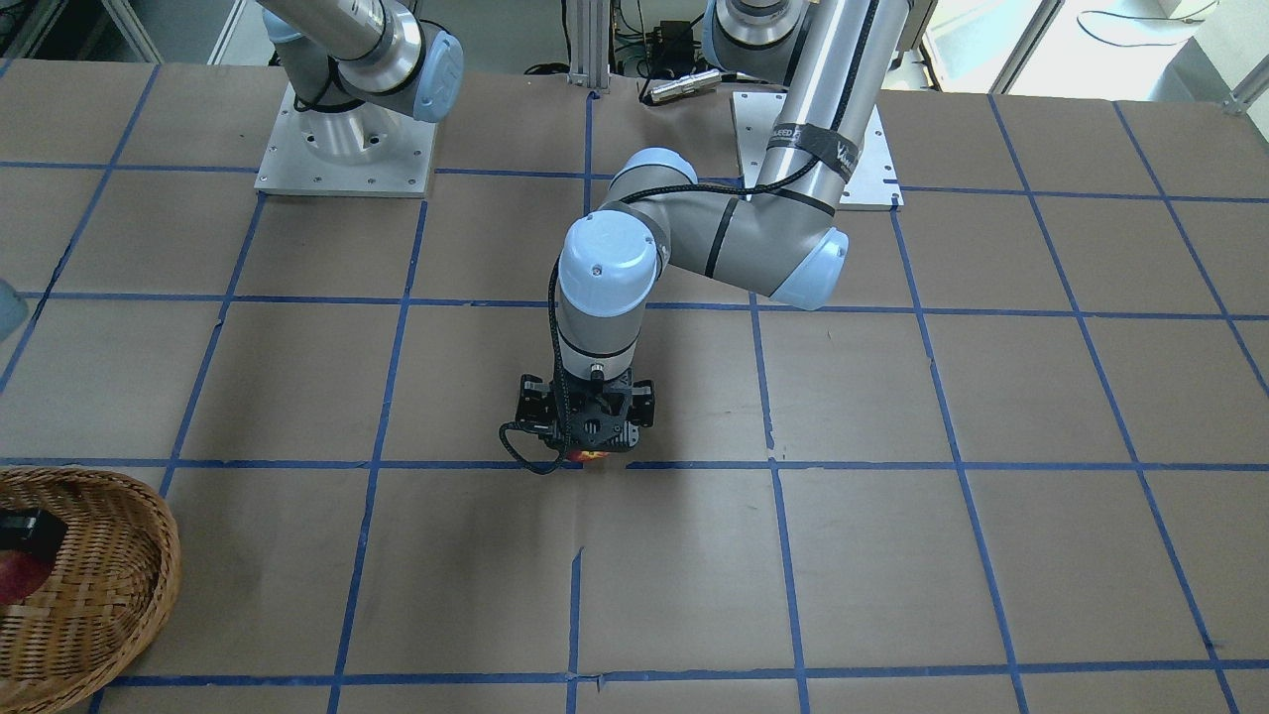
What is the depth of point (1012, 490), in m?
0.86
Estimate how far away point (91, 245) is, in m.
0.99
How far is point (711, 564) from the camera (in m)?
0.80
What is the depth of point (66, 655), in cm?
70.6
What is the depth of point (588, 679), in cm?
73.2
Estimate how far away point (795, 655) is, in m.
0.76
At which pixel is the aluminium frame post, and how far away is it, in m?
(588, 20), 1.090 m
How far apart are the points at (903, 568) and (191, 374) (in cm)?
91.8
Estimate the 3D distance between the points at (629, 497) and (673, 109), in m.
0.68
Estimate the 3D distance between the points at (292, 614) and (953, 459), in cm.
80.0
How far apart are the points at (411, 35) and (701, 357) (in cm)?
54.4
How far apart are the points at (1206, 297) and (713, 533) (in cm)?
84.8
